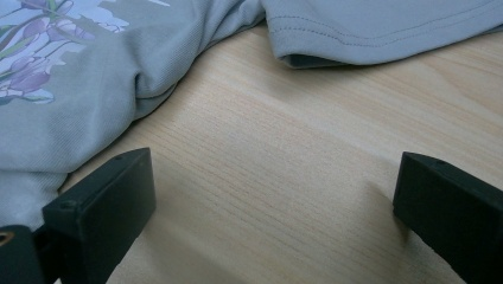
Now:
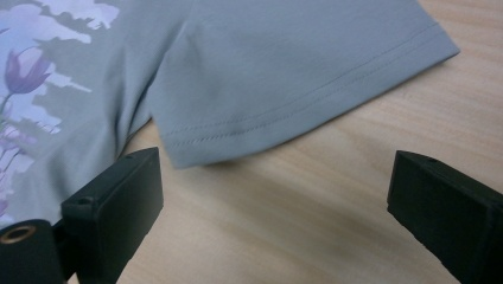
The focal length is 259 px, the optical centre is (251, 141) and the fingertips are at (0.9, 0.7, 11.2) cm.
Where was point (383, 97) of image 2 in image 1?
[462, 47]
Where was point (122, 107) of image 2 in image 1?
[211, 12]
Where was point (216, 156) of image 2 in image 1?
[325, 50]
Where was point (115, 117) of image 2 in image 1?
[205, 15]
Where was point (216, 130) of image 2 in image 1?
[325, 30]
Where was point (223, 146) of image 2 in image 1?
[331, 44]
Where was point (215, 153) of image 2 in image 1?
[324, 47]
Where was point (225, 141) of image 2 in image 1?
[333, 41]
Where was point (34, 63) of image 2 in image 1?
out of view
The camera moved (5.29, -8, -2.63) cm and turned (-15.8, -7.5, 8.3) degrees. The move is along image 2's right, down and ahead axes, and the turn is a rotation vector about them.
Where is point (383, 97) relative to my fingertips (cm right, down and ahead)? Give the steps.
In image 1: (462, 47)
Lens distortion: small
Corrected for the turn = (462, 47) rotated by (15.8, 7.5, -8.3) degrees = (549, -114)
Shift in y = -114 - 97 = -211 px
Pixels from centre = -114 - 141 = -255 px
Depth = (focal length * move down - pixels from centre * move ahead) / shift = (259 * (-8) - (-255) * (-2.63)) / (-211) = (-2072 - 670.65) / (-211) = -2742.65 / (-211) = 13.0 cm
Right of the camera = (x - centre x) * depth / focal length = (383 - 251) * 13.0 / 259 = 6.6 cm
Down from the camera = (y - centre y) * depth / focal length = (97 - 141) * 13.0 / 259 = -2.2 cm
From the fingertips = (right, down, depth) - fingertips = (6.6, -2.2, 13.0) - (0.9, 0.7, 11.2) = (5.7, -2.9, 1.8) cm
Is that point where the fingertips would close? no
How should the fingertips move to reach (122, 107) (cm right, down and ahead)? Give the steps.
In image 1: (211, 12)
Lens distortion: small
Corrected for the turn = (211, 12) rotated by (15.8, 7.5, -8.3) degrees = (214, -84)
Shift in y = -84 - 107 = -191 px
Pixels from centre = -84 - 141 = -225 px
Depth = (focal length * move down - pixels from centre * move ahead) / shift = (259 * (-8) - (-225) * (-2.63)) / (-191) = (-2072 - 591.75) / (-191) = -2663.75 / (-191) = 13.9 cm
Right of the camera = (x - centre x) * depth / focal length = (122 - 251) * 13.9 / 259 = -6.9 cm
Down from the camera = (y - centre y) * depth / focal length = (107 - 141) * 13.9 / 259 = -1.8 cm
From the fingertips = (right, down, depth) - fingertips = (-6.9, -1.8, 13.9) - (0.9, 0.7, 11.2) = (-7.8, -2.5, 2.7) cm
Is that point where the fingertips would close? no
